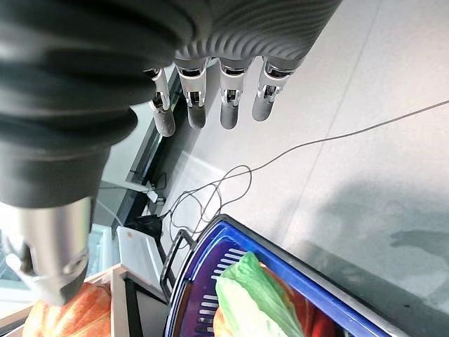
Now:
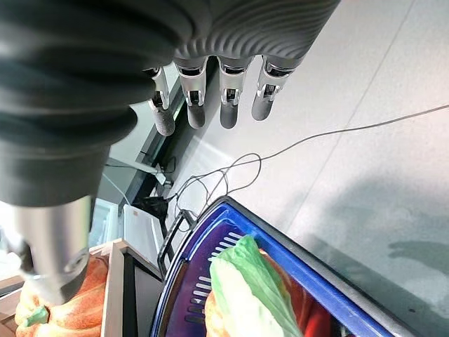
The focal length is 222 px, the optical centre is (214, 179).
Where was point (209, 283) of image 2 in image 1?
[214, 301]
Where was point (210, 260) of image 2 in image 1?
[213, 278]
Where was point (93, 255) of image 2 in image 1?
[94, 283]
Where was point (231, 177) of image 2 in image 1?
[223, 190]
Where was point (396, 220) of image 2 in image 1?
[382, 221]
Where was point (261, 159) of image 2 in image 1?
[251, 171]
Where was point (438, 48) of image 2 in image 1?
[403, 59]
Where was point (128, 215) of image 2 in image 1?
[122, 238]
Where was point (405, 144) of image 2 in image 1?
[382, 149]
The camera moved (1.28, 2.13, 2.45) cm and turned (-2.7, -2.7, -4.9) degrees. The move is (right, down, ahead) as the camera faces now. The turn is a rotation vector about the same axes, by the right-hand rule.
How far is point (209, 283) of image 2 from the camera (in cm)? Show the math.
Same point in image 1: (214, 301)
Lens distortion: small
Without the rotation = (214, 301) rotated by (2.7, 2.7, 4.9) degrees = (215, 288)
Shift in x = 215 - 209 = 6 px, too small to triangulate
Depth ~ 53.5 cm
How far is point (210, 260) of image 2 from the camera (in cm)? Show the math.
Same point in image 1: (213, 278)
Lens distortion: small
Without the rotation = (213, 278) rotated by (2.7, 2.7, 4.9) degrees = (216, 266)
Shift in x = 216 - 210 = 6 px, too small to triangulate
Depth ~ 53.6 cm
